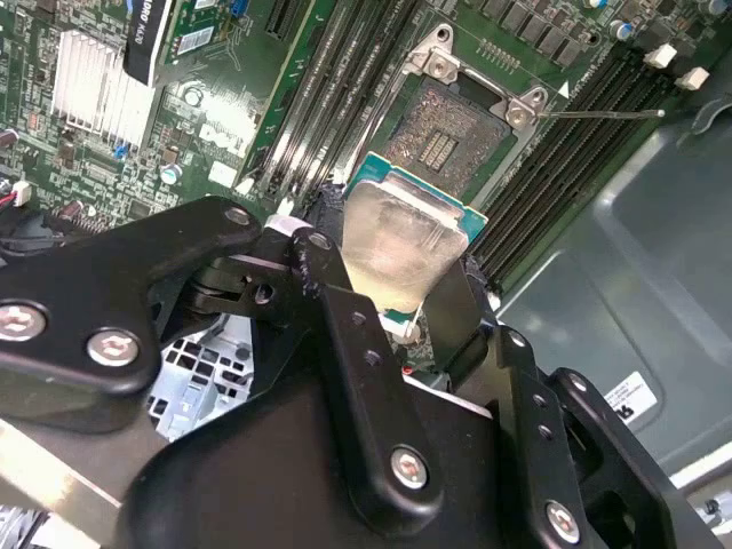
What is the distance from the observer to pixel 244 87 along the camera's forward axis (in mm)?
222

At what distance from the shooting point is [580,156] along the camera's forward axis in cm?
23.2

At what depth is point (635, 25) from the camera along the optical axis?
7.93 inches

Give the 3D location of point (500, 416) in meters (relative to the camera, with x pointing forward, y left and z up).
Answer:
(0.090, -0.027, -0.029)

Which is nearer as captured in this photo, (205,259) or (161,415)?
(205,259)

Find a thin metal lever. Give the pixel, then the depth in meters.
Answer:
[601, 113], 0.214 meters

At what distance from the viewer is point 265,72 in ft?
0.71

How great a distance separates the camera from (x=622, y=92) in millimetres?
216

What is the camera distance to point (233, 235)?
98mm

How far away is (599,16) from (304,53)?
0.13 meters

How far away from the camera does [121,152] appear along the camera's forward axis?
0.24 m

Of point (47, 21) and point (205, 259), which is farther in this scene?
point (47, 21)

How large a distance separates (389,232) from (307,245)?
0.04 meters

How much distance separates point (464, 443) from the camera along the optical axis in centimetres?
8.1

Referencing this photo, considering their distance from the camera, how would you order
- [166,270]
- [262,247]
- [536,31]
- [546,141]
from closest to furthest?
[166,270]
[262,247]
[536,31]
[546,141]

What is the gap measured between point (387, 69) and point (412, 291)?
118mm

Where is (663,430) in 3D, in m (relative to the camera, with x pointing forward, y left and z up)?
(0.164, -0.110, -0.058)
